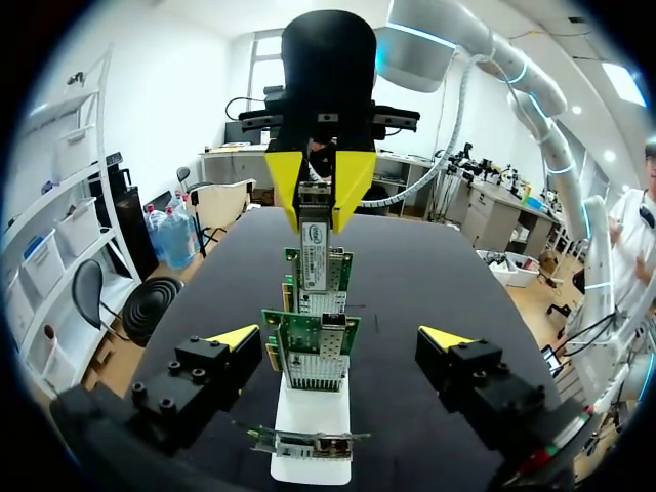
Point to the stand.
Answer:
[312, 472]

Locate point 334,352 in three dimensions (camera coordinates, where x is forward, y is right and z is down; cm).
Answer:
(14.6, -0.2, 7.4)

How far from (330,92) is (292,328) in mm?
180

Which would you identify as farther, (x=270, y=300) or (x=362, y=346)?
(x=270, y=300)

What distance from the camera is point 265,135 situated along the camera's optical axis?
2.593 m

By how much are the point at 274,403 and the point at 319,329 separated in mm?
146

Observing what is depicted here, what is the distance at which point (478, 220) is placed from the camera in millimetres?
1688

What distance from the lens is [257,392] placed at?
0.665 ft

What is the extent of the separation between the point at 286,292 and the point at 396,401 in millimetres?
187

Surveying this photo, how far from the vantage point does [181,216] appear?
4.413 feet

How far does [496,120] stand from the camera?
2023 millimetres

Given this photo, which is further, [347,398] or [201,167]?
[201,167]

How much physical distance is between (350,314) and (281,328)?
0.675 feet

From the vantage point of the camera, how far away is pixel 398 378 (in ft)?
0.775

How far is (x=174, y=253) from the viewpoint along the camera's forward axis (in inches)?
54.18

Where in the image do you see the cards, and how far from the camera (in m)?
(302,363), 0.163 m

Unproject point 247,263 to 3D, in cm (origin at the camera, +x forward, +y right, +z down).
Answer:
(40.6, -18.1, 2.7)

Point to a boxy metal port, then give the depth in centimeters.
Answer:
[335,330], 13.0 centimeters

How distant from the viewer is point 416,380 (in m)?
0.233

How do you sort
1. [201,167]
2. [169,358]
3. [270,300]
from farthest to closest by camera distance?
[201,167]
[270,300]
[169,358]
